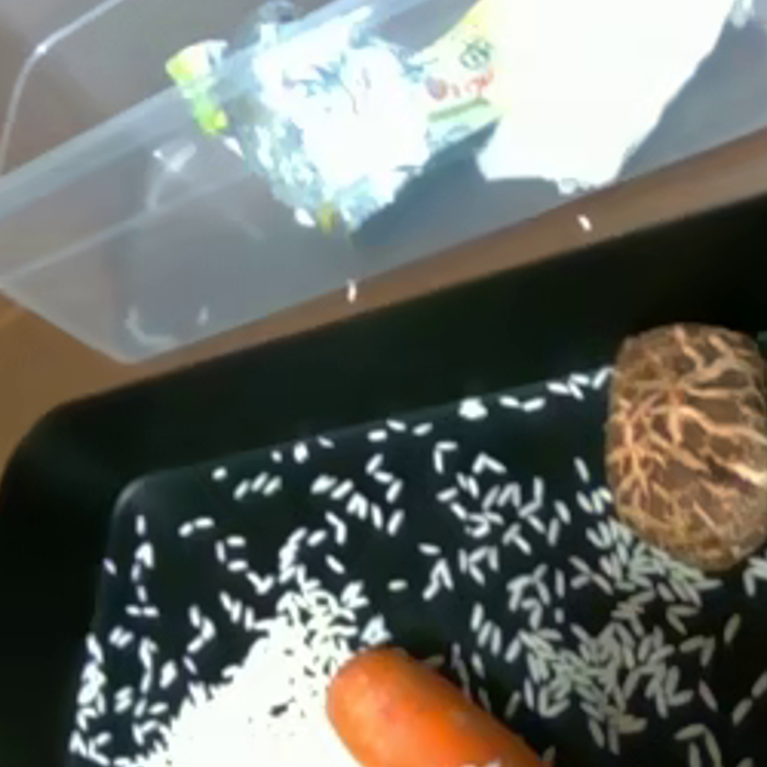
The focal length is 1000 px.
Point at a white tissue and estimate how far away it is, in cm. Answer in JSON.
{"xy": [618, 1], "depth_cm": 23.6}
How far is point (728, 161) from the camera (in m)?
0.280
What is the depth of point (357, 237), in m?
0.316
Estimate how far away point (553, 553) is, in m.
0.255
